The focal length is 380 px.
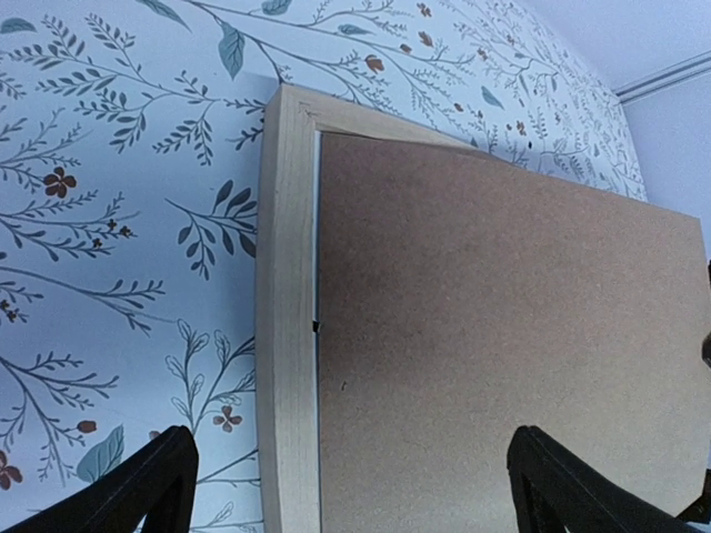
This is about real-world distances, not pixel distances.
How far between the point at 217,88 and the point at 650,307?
343 millimetres

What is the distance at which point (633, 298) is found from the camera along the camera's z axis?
0.234m

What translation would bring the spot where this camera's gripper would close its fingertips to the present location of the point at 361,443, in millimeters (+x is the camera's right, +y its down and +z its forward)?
(4, 31, 64)

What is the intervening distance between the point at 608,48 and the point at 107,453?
32.22 inches

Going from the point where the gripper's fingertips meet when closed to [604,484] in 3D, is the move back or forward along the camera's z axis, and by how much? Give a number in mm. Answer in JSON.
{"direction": "back", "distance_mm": 36}

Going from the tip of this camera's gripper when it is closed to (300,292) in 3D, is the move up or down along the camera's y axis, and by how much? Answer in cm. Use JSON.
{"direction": "up", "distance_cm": 3.9}

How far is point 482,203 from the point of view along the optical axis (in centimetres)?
19.6

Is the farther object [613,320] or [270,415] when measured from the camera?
[613,320]

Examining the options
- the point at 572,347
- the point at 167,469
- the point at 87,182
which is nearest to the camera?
the point at 167,469

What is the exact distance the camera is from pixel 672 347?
9.59 inches

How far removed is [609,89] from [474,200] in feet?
2.179

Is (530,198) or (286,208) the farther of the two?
(530,198)

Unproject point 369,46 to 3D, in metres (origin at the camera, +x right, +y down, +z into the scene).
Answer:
(0.012, -0.149, 0.233)

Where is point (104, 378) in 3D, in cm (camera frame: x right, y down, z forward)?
(-10.1, 4.8, 12.7)

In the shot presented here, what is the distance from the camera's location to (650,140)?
1.969ft

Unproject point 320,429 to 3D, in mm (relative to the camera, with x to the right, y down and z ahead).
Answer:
(-14, 73, 153)

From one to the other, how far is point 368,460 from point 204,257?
0.118 m

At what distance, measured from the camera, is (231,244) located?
0.166m

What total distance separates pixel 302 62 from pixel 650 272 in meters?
0.306

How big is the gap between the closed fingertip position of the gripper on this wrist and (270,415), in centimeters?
6.2

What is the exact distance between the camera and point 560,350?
203 mm

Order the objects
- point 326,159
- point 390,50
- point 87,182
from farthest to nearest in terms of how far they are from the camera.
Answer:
point 390,50 > point 326,159 > point 87,182

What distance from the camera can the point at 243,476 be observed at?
15.0 centimetres

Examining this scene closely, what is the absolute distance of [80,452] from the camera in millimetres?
115

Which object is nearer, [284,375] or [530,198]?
[284,375]

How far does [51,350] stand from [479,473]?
0.210m

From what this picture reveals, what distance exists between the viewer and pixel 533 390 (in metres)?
0.191
